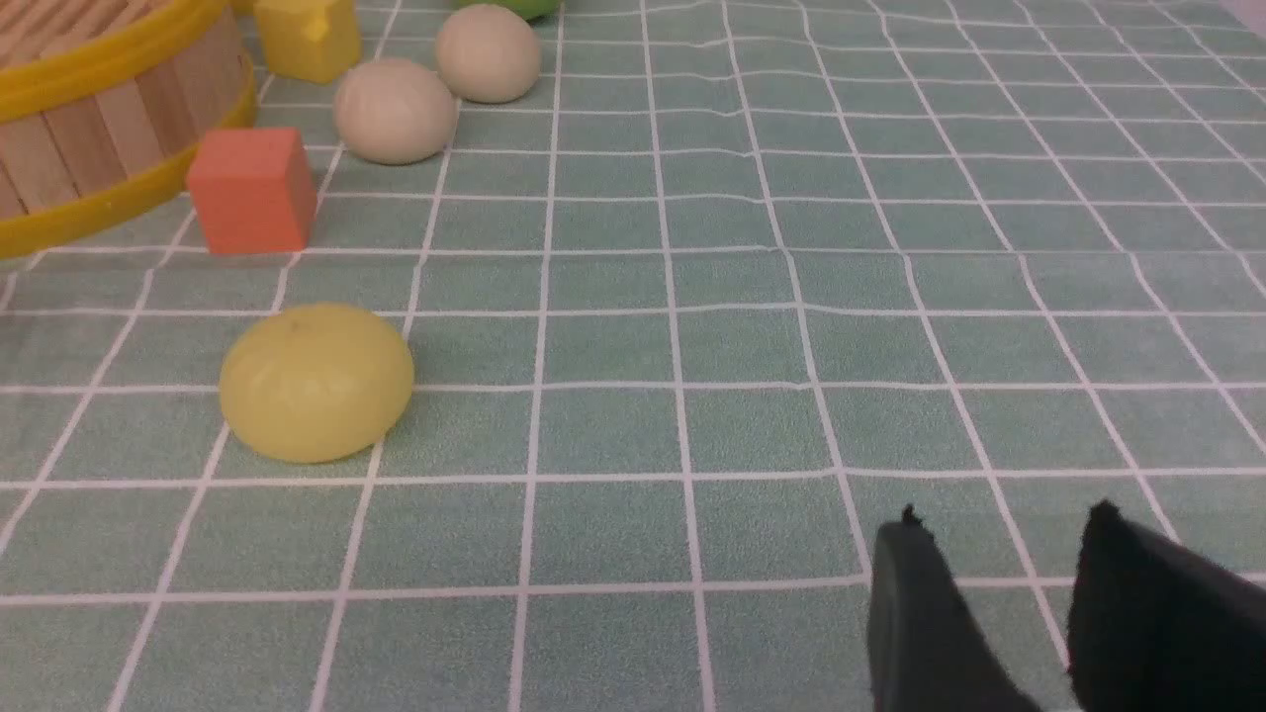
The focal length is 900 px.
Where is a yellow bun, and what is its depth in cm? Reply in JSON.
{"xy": [318, 364], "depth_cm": 25.3}
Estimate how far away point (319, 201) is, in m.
0.376
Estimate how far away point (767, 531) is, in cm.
25.8
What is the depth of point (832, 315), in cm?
32.8
